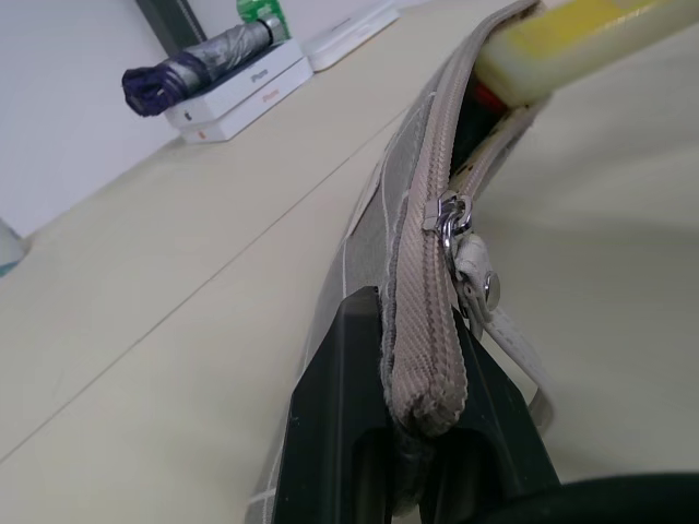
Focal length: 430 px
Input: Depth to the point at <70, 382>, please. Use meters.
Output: 0.250
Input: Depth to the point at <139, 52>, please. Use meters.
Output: 0.787
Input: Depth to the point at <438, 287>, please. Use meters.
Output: 0.068
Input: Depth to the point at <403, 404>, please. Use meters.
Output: 0.058
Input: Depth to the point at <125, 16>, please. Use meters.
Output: 0.757
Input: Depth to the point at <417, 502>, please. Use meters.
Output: 0.066
